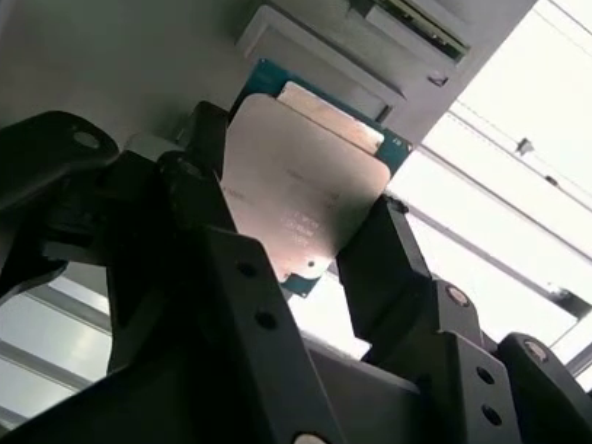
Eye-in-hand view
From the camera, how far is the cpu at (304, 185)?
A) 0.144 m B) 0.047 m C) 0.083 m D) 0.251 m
A
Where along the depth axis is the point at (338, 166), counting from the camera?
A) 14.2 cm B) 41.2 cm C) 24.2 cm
A
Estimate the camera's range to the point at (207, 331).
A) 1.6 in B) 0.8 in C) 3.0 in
C
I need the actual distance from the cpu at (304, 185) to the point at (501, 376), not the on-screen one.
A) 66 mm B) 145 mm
A
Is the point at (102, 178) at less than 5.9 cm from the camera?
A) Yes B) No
B
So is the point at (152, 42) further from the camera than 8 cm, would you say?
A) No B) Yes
B
